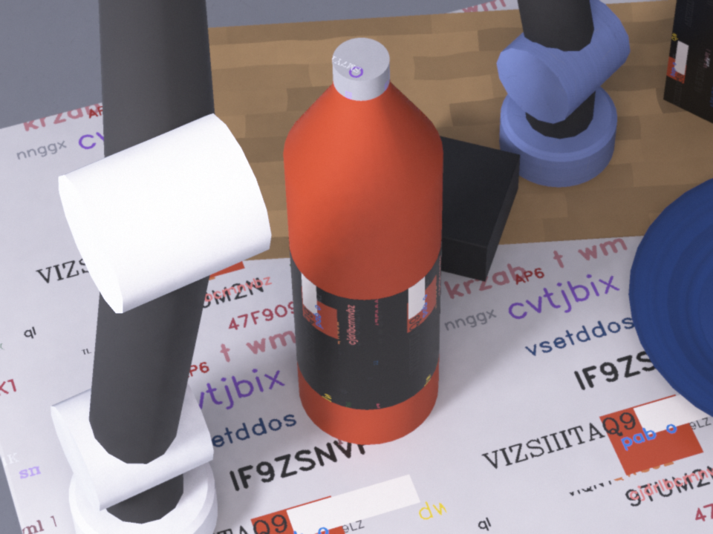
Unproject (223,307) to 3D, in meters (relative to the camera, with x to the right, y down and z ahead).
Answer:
(-0.085, 0.026, 1.546)

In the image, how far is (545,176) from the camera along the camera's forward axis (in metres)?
1.585

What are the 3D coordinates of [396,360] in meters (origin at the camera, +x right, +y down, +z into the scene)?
(0.023, 0.055, 1.414)

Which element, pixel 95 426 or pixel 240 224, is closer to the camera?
pixel 240 224

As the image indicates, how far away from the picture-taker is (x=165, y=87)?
107.4cm

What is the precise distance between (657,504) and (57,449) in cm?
37.0

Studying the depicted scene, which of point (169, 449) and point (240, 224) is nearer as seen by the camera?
point (240, 224)

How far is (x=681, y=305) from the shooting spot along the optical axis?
152.8cm

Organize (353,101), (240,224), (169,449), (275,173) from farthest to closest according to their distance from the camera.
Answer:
1. (275,173)
2. (169,449)
3. (353,101)
4. (240,224)

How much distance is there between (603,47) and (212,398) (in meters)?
0.334

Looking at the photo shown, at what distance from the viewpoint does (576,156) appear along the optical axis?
1.570m

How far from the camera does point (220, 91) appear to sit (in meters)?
1.651

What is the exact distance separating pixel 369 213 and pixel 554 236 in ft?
0.999

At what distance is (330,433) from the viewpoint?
1.484 m

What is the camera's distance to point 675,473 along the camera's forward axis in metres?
1.467

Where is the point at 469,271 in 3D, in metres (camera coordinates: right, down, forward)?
(0.073, 0.003, 1.547)

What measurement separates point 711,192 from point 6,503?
1.038 m

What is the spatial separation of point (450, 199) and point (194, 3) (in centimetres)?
44.8

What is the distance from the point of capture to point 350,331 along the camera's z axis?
138.4cm

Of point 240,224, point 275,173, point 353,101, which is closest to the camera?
point 240,224

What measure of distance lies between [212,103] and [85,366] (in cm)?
45.7

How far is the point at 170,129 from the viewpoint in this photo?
1057 millimetres

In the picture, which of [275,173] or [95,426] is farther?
[275,173]
